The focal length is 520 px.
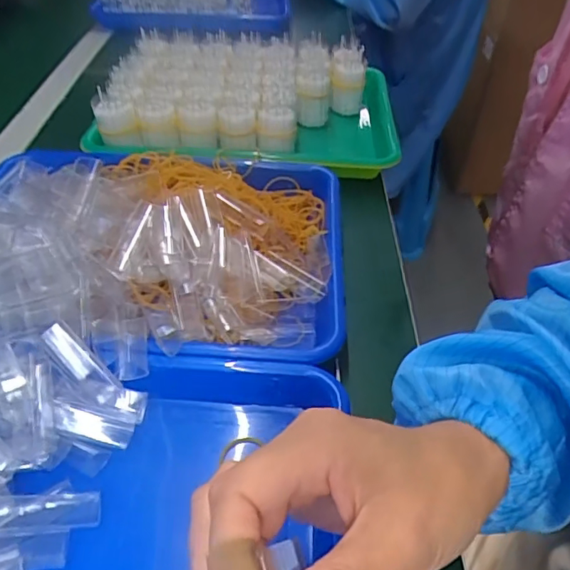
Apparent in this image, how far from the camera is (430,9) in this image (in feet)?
3.704

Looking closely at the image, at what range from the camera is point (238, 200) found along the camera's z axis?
431 mm

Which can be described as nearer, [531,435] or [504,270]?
[531,435]

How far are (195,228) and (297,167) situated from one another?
0.160 meters

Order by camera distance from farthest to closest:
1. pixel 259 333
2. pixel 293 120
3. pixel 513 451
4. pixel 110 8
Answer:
pixel 110 8
pixel 293 120
pixel 259 333
pixel 513 451

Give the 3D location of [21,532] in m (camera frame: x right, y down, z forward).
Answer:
(-0.134, 0.126, 0.265)

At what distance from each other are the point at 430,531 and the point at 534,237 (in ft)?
1.620

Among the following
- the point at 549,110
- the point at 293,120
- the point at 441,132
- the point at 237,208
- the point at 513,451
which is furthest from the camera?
the point at 441,132

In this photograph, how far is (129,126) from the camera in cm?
53.1

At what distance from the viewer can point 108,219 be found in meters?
0.363

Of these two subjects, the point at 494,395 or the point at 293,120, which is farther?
the point at 293,120

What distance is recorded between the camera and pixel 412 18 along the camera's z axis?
1.103m

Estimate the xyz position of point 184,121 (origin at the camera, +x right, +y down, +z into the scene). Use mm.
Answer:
(-103, -168, 532)

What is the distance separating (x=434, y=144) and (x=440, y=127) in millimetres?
50

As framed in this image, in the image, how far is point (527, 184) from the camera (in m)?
0.576

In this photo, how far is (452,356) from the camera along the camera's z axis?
0.263 meters

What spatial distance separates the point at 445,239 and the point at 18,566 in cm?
168.5

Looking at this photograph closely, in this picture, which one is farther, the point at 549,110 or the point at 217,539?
the point at 549,110

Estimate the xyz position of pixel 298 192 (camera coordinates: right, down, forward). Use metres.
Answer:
(0.013, -0.090, 0.506)

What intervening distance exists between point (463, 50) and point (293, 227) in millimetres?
1023

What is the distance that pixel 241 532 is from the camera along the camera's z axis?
0.560 feet

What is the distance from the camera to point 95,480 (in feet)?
0.990
